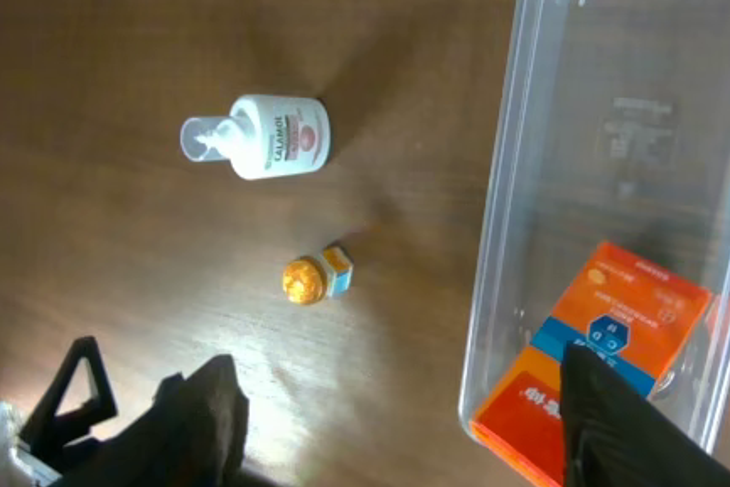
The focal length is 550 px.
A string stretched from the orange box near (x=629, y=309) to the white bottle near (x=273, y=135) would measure 264 mm.
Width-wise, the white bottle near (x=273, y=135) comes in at 61 mm.
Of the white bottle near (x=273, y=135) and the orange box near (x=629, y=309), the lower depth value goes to the orange box.
